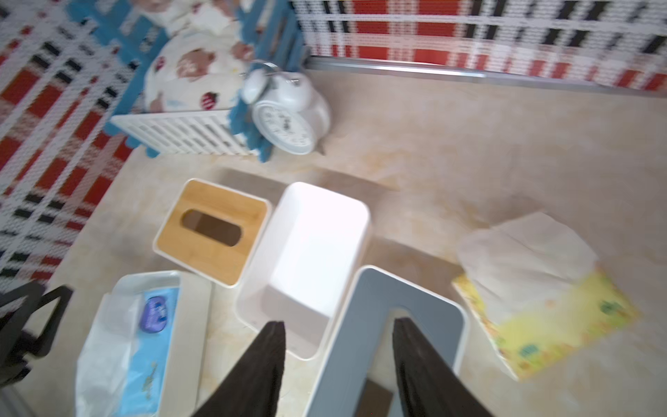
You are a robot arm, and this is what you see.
How far does the spot at [184, 280] lie from the point of view of this shot (mm)? A rough figure will do. Use a full sentence.
Answer: The camera sees the spot at [184, 280] at a depth of 334mm.
How far is the spot at [87, 353] from the spot at [172, 392] (mm)? A rough figure will do. Use a full sentence.
Answer: Taking depth into account, the spot at [87, 353] and the spot at [172, 392] are 137mm apart.
Identify the one closer to the camera: the spot at [343, 31] or the spot at [87, 353]. Use a full sentence.
Answer: Of the spot at [343, 31] and the spot at [87, 353], the camera is closer to the spot at [87, 353].
Let me know the depth of the spot at [600, 239]. In mm, please. A rough figure will do. Use a full sentence.
Answer: In camera coordinates, the spot at [600, 239] has a depth of 272mm.
Can you see whether the spot at [166, 251] or the spot at [172, 392] is farther from the camera? Use a full sentence.
Answer: Measured from the camera, the farther of the spot at [166, 251] and the spot at [172, 392] is the spot at [166, 251].
Please tell me the depth of the spot at [353, 314] as seen from the camera. In mm, please. A rough figure will do. Use a full sentence.
Answer: The depth of the spot at [353, 314] is 257mm.
Please determine how far apart the spot at [343, 31] and the spot at [166, 251] are. In mm, please. A rough figure will do. Tell me briefly.
Answer: Straight-line distance, the spot at [343, 31] to the spot at [166, 251]: 494mm.
